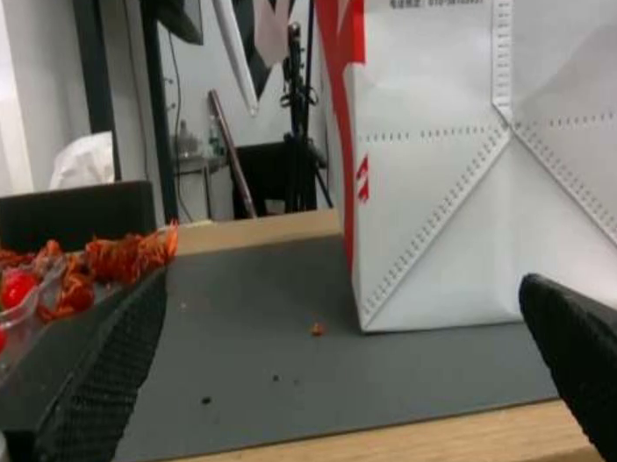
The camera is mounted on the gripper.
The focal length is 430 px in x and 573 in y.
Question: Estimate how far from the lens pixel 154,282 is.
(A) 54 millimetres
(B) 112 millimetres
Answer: B

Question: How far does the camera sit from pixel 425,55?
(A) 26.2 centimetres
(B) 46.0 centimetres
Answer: A

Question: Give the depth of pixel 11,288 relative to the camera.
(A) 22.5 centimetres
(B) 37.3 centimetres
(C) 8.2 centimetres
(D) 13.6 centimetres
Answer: B

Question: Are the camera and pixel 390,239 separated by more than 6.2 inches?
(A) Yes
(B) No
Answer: A

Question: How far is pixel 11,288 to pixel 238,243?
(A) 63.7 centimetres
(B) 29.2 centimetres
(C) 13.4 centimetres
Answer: B

